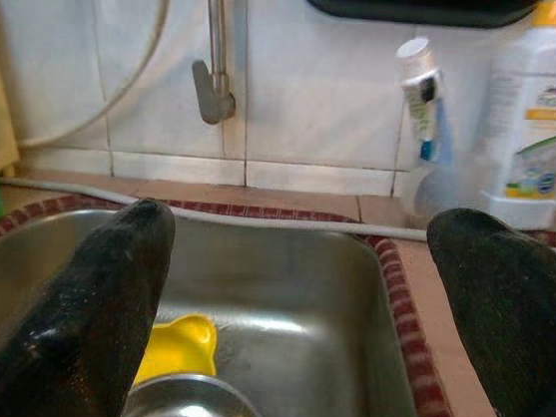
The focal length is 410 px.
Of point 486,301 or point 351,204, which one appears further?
point 351,204

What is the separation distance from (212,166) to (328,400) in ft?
1.006

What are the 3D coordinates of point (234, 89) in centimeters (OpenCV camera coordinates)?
(-5.4, -14.5, 48.3)

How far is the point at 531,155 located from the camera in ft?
1.310

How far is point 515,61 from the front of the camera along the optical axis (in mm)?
391

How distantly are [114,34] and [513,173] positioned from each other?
477 millimetres

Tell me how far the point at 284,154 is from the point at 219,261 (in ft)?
0.517

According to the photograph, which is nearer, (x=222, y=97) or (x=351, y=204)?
(x=222, y=97)

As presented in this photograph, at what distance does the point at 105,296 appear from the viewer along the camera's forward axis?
0.062 m

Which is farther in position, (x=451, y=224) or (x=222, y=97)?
(x=222, y=97)

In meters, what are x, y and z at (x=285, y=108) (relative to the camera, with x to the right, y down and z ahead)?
(0.009, -0.123, 0.488)

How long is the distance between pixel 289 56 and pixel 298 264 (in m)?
0.243

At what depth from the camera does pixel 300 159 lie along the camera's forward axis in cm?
51.0

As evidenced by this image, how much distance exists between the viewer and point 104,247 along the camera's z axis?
7.1 cm

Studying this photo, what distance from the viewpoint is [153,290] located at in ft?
0.275

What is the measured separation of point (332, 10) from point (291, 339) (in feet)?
1.237

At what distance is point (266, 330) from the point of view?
49.2 centimetres

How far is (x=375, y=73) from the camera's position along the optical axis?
1.516 feet

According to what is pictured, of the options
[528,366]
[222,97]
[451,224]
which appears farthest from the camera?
[222,97]

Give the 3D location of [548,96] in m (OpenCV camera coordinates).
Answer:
(0.253, -0.105, 0.378)

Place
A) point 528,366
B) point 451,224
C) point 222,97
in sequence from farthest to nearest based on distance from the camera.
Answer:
point 222,97
point 451,224
point 528,366

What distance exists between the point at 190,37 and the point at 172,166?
16.4 cm

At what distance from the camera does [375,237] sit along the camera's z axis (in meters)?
0.414
